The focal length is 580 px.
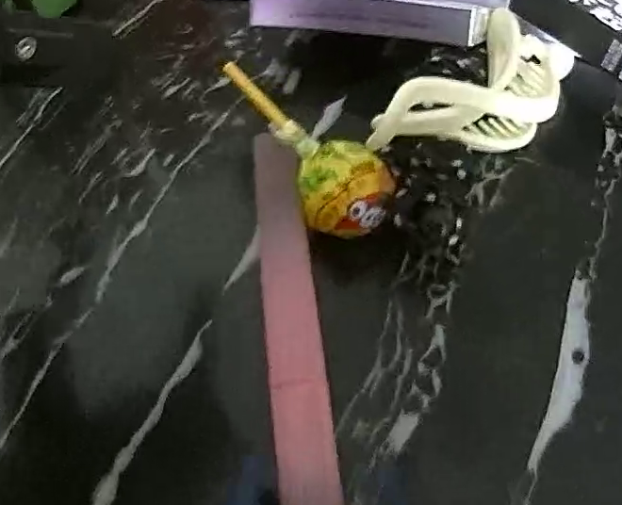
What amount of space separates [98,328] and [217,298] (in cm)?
3.7

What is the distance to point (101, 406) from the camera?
0.478 feet

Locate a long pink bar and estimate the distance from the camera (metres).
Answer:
[301, 350], 0.147 metres

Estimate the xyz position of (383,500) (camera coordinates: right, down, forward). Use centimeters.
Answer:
(1.6, 5.5, 12.1)

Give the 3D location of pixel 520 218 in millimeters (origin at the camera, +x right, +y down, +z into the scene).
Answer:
(63, -11, 167)

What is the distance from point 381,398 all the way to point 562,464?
47 millimetres

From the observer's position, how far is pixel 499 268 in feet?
0.512

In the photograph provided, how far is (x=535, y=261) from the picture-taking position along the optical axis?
6.16 inches

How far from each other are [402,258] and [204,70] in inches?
5.26

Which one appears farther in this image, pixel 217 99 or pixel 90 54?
pixel 217 99

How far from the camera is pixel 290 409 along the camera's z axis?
13.7cm

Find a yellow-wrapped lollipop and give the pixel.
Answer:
(344, 186)

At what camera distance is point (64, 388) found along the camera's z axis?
5.93 inches

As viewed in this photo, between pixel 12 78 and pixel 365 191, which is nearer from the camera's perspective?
pixel 12 78

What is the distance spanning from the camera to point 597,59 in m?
0.179

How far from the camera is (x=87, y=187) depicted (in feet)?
0.668

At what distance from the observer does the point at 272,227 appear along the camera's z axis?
17.3cm

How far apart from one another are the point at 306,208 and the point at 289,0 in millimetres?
98

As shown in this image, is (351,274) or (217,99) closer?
(351,274)
